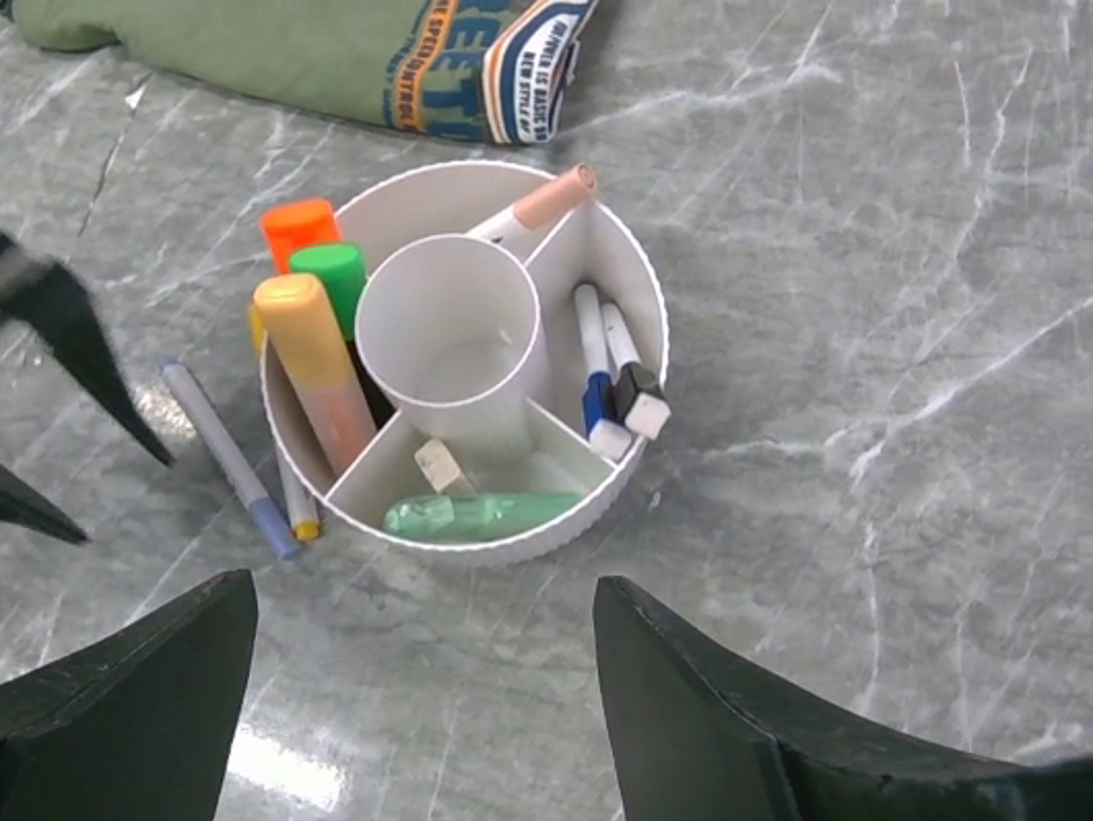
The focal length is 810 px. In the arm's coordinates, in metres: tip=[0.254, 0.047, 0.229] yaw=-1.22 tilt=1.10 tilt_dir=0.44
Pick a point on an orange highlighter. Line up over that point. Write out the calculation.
Orange highlighter: pixel (293, 304)
Going straight down, the gripper lands at: (528, 639)
Offset right in the image: about -0.061 m
Offset up in the image: about 0.102 m
Image right, in the arm's axes = (cos(yaw), sin(yaw)) = (cos(-1.22), sin(-1.22)) = (0.344, -0.939)
Image up, in the arm's axes = (-sin(yaw), cos(yaw)) = (0.939, 0.344)
Move = offset right * image right + offset up * image up = -0.061 * (0.344, -0.939) + 0.102 * (0.939, 0.344) = (0.075, 0.092) m
Target = tip + move = (0.254, 0.047) + (0.075, 0.092) = (0.329, 0.139) m
Length of the move = sqrt(0.075^2 + 0.092^2) = 0.119 m
Lined up already (within 0.02 m)? 0.119 >= 0.02, so no
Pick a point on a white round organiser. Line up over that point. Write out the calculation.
White round organiser: pixel (429, 201)
Going straight down, the gripper lands at: (528, 639)
Offset right in the image: about -0.028 m
Offset up in the image: about 0.169 m
Image right, in the arm's axes = (cos(yaw), sin(yaw)) = (cos(-1.22), sin(-1.22)) = (0.344, -0.939)
Image up, in the arm's axes = (-sin(yaw), cos(yaw)) = (0.939, 0.344)
Move = offset right * image right + offset up * image up = -0.028 * (0.344, -0.939) + 0.169 * (0.939, 0.344) = (0.149, 0.084) m
Target = tip + move = (0.254, 0.047) + (0.149, 0.084) = (0.403, 0.131) m
Length of the move = sqrt(0.149^2 + 0.084^2) = 0.171 m
Lined up already (within 0.02 m)? 0.171 >= 0.02, so no
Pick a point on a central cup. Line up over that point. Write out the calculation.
Central cup: pixel (448, 320)
Going straight down, the gripper lands at: (528, 639)
Offset right in the image: about -0.024 m
Offset up in the image: about 0.125 m
Image right, in the arm's axes = (cos(yaw), sin(yaw)) = (cos(-1.22), sin(-1.22)) = (0.344, -0.939)
Image up, in the arm's axes = (-sin(yaw), cos(yaw)) = (0.939, 0.344)
Move = offset right * image right + offset up * image up = -0.024 * (0.344, -0.939) + 0.125 * (0.939, 0.344) = (0.109, 0.066) m
Target = tip + move = (0.254, 0.047) + (0.109, 0.066) = (0.363, 0.113) m
Length of the move = sqrt(0.109^2 + 0.066^2) = 0.127 m
Lined up already (within 0.02 m)? 0.127 >= 0.02, so no
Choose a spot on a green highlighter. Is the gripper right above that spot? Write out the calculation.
Green highlighter: pixel (335, 263)
Going straight down, the gripper lands at: (528, 639)
Offset right in the image: about -0.052 m
Offset up in the image: about 0.122 m
Image right, in the arm's axes = (cos(yaw), sin(yaw)) = (cos(-1.22), sin(-1.22)) = (0.344, -0.939)
Image up, in the arm's axes = (-sin(yaw), cos(yaw)) = (0.939, 0.344)
Move = offset right * image right + offset up * image up = -0.052 * (0.344, -0.939) + 0.122 * (0.939, 0.344) = (0.097, 0.091) m
Target = tip + move = (0.254, 0.047) + (0.097, 0.091) = (0.351, 0.138) m
Length of the move = sqrt(0.097^2 + 0.091^2) = 0.133 m
Lined up (within 0.02 m)? 0.133 >= 0.02, so no
